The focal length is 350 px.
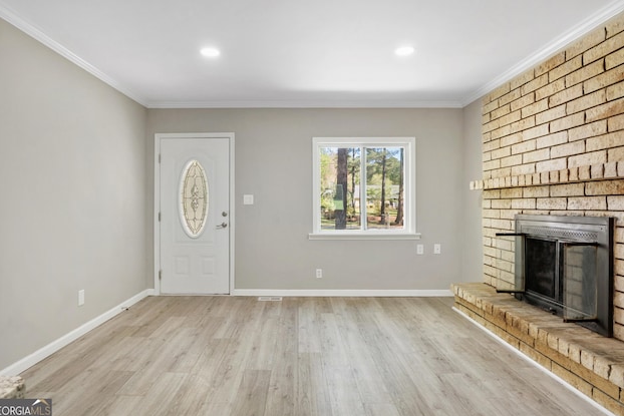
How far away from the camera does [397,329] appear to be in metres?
3.35

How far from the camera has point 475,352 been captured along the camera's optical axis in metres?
2.85

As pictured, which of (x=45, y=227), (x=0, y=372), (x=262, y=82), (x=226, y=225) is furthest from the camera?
(x=226, y=225)

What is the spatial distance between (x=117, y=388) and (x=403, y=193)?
144 inches

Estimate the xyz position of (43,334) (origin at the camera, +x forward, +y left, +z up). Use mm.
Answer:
(2694, 2062, -971)

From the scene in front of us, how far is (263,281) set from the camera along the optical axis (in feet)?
14.7

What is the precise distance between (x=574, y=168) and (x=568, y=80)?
0.81 meters

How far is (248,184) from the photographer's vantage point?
177 inches

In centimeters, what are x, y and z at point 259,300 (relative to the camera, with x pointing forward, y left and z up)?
(428, 64, -112)

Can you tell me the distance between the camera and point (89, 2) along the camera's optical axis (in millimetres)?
2253

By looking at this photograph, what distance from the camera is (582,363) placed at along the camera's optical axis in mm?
2129

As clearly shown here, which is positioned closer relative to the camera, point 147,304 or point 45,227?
point 45,227

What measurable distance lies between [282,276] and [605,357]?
3.21 metres

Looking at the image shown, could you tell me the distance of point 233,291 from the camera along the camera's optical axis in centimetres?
447

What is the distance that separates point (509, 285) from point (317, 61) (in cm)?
282

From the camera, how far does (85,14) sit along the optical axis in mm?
2404

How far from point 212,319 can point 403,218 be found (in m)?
2.65

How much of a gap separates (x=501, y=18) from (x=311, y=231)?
2920mm

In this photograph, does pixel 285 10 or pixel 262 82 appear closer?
pixel 285 10

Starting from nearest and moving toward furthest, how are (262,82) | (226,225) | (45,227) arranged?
1. (45,227)
2. (262,82)
3. (226,225)

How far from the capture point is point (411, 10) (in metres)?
2.37

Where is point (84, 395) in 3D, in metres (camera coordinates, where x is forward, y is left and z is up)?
(2.17, 1.40, -1.16)

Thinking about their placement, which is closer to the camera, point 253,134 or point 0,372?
point 0,372
